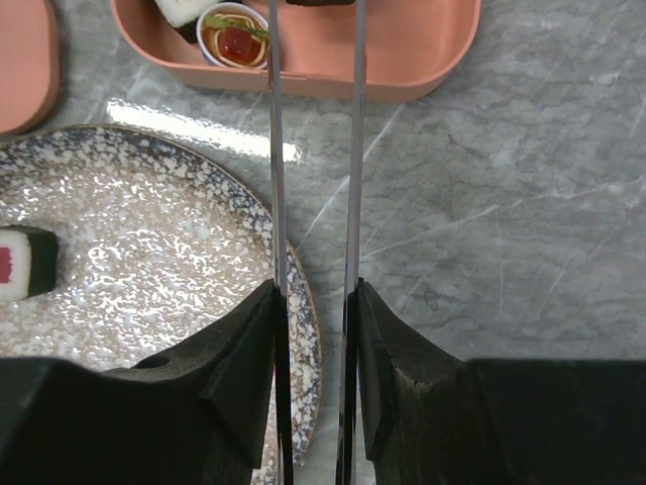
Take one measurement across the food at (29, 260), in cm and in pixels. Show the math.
Actual size ≈ 4.1 cm
Opposite edges: (29, 226), (29, 296)
Apparent size = 296 - 226 = 70 px
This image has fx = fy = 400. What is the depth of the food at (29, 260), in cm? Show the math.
Distance from the camera = focal length · actual size / apparent size = 400 · 4.1 / 70 = 23.4 cm
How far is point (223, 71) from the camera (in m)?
0.20
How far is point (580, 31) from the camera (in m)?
0.23
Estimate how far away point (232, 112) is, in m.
0.25
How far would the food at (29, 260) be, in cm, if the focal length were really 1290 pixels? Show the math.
Distance from the camera = focal length · actual size / apparent size = 1290 · 4.1 / 70 = 75.6 cm
